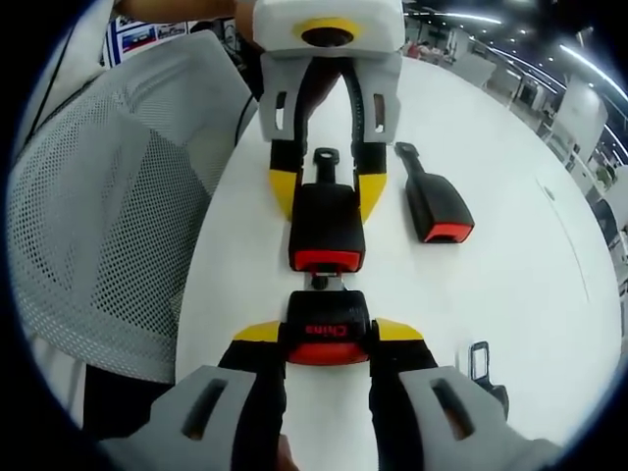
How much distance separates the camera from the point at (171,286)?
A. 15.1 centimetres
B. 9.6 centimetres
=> A
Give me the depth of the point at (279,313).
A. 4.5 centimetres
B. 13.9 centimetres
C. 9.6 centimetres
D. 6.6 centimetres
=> B
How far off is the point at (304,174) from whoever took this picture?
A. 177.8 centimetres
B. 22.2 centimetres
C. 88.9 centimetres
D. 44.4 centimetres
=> B
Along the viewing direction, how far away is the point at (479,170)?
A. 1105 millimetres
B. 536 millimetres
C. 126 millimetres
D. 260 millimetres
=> D
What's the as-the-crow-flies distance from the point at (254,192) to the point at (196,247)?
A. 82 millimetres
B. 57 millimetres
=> A
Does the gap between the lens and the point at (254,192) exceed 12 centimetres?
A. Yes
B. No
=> A
